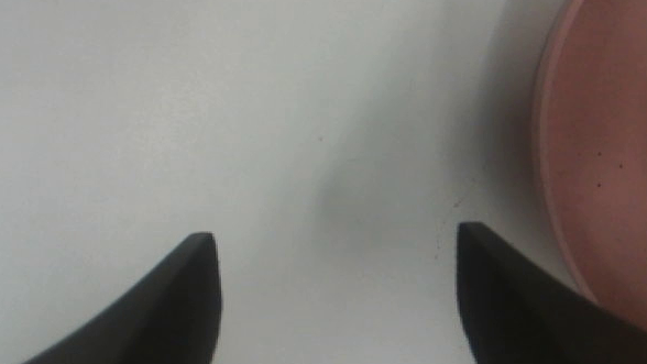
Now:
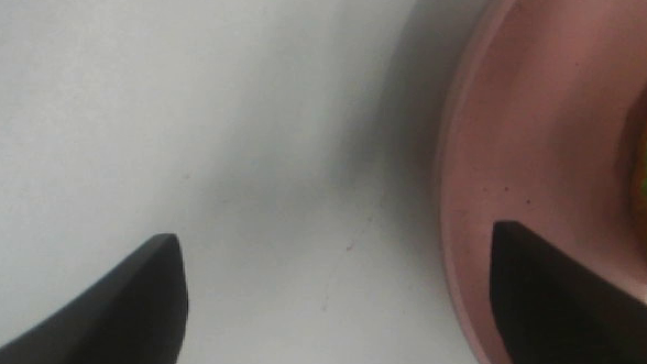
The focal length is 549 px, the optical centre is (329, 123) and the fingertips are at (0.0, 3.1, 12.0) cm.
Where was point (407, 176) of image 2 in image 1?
[506, 143]
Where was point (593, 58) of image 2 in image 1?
out of view
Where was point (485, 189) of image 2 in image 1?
[580, 155]
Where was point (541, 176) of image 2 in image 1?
[632, 143]
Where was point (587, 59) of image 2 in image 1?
out of view
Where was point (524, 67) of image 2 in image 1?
[608, 47]
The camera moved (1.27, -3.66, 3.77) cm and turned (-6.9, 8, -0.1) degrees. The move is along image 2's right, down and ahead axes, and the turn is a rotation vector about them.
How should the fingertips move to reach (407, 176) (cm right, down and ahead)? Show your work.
Same point in image 1: (506, 143)
Lens distortion: small
With the camera's turn undone = (506, 143) rotated by (6.9, -8, 0.1) degrees = (425, 77)
Shift in y = 77 - 176 = -99 px
Pixels from centre = 77 - 123 = -46 px
Depth = (focal length * move down - pixels from centre * move ahead) / shift = (549 * (-3.66) - (-46) * 3.77) / (-99) = (-2009.34 - (-173.42)) / (-99) = -1835.92 / (-99) = 18.5 cm
Right of the camera = (x - centre x) * depth / focal length = (407 - 329) * 18.5 / 549 = 2.6 cm
Down from the camera = (y - centre y) * depth / focal length = (176 - 123) * 18.5 / 549 = 1.8 cm
Offset = (right, down, depth) - fingertips = (2.6, 1.8, 18.5) - (0.0, 3.1, 12.0) = (2.6, -1.3, 6.5) cm
Between the fingers? no
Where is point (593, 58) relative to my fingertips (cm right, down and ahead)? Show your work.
Same point in image 1: out of view, so can't triangulate
Depth ≈ 18.2 cm
Right of the camera = (x - centre x) * depth / focal length = (593 - 329) * 18.2 / 549 = 8.8 cm
Down from the camera = (y - centre y) * depth / focal length = (58 - 123) * 18.2 / 549 = -2.2 cm
Offset = (right, down, depth) - fingertips = (8.8, -2.2, 18.2) - (0.0, 3.1, 12.0) = (8.8, -5.3, 6.2) cm
Between the fingers? no
